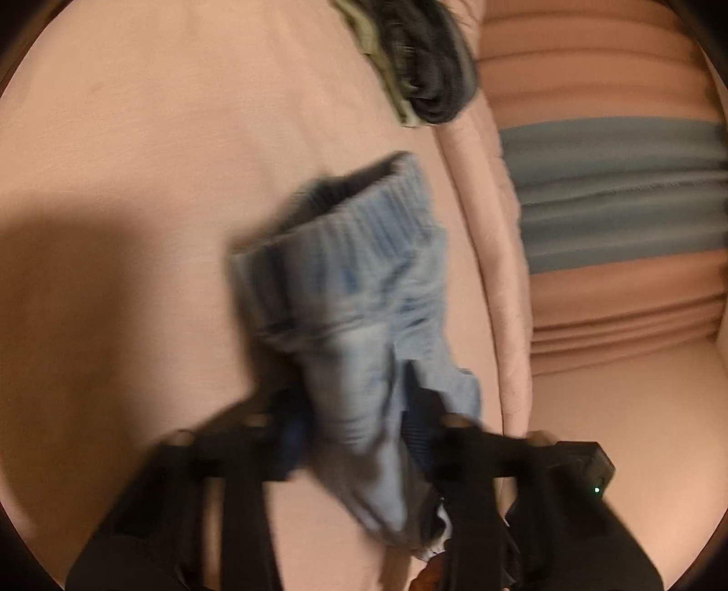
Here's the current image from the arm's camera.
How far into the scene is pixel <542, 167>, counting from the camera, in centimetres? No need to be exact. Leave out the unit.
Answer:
105
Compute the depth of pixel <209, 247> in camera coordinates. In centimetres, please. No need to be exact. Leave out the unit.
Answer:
10
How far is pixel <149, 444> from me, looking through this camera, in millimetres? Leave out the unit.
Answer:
64
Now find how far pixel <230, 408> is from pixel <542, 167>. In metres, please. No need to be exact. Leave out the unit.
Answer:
1.49
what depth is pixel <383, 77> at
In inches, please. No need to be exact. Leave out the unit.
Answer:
11
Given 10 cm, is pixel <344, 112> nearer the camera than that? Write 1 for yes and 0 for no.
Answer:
0
